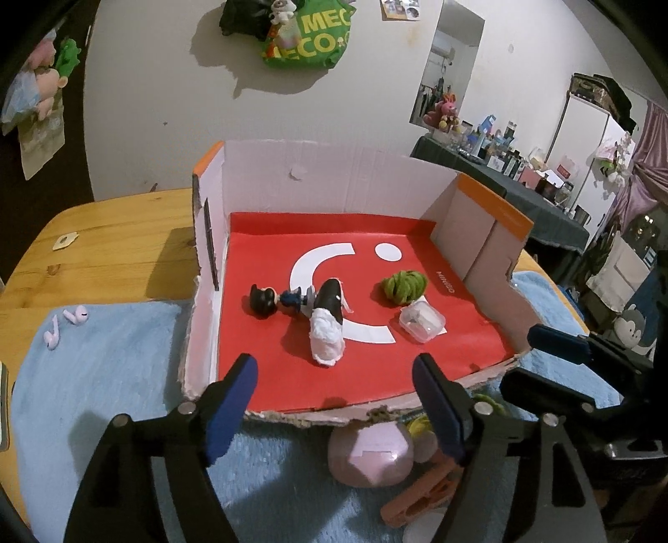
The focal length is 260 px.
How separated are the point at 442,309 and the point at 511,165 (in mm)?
1403

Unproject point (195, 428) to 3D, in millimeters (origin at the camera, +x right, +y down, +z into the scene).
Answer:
(-44, 44, 64)

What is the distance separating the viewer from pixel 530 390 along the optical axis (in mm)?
87

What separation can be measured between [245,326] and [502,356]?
0.228 m

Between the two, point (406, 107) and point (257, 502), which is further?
point (406, 107)

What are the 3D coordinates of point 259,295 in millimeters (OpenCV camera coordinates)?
(-56, 5, 188)

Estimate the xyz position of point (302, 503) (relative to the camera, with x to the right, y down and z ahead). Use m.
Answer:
(-0.018, 0.123, 0.108)

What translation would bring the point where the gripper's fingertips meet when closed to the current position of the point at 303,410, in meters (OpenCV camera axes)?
(-0.019, 0.040, 0.014)

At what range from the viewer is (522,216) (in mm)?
189

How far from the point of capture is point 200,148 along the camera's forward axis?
974mm

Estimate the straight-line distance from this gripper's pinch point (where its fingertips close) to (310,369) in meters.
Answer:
0.045

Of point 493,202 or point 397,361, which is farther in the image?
point 493,202

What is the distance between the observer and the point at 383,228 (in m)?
0.311

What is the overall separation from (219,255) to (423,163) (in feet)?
0.795

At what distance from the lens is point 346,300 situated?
228mm

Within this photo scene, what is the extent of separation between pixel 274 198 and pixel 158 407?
0.726 ft

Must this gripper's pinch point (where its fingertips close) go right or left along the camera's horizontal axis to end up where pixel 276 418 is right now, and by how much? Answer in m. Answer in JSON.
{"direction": "left", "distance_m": 0.026}

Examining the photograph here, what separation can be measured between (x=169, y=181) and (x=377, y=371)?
4.518ft

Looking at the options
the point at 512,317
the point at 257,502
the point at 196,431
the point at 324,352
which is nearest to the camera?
the point at 196,431

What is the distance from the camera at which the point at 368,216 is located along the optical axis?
0.296 meters

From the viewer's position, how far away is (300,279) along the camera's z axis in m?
0.236

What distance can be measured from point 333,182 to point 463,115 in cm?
139.6

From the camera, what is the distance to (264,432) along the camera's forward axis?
13.7 cm

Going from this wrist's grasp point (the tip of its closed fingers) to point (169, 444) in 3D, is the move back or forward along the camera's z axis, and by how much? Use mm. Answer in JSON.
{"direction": "back", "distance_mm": 78}

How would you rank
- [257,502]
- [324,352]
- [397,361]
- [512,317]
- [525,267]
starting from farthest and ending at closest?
[525,267]
[512,317]
[397,361]
[324,352]
[257,502]

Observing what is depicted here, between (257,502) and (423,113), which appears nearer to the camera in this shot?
(257,502)

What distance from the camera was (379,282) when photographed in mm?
254
